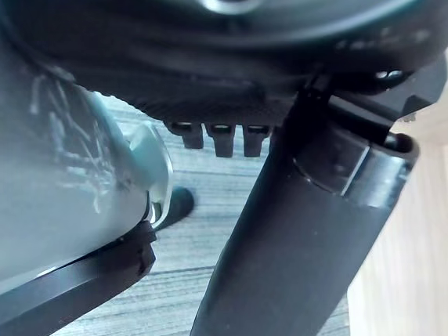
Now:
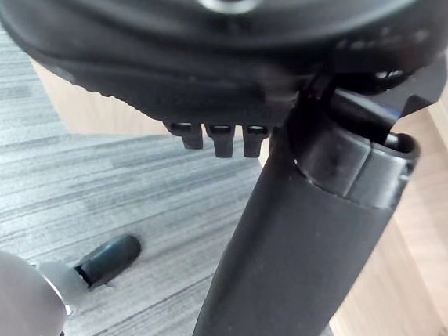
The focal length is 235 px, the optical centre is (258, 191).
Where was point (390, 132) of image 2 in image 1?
on the gripper
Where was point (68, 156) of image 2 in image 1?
hidden
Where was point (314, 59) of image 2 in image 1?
on the gripper
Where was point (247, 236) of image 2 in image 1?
on the gripper
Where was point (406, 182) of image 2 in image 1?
on the gripper
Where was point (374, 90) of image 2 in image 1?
on the gripper
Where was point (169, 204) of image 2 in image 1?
[235, 167]
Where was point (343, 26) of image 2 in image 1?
on the gripper
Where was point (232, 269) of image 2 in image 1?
on the gripper
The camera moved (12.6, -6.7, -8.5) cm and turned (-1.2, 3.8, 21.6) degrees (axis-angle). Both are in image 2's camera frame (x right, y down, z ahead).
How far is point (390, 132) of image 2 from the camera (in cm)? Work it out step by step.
Same point in image 1: it moves with the camera, so can't triangulate
Estimated depth: about 5.5 cm
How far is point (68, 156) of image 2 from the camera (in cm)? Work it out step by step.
Same point in image 1: hidden, so can't triangulate
Estimated depth: about 54.8 cm
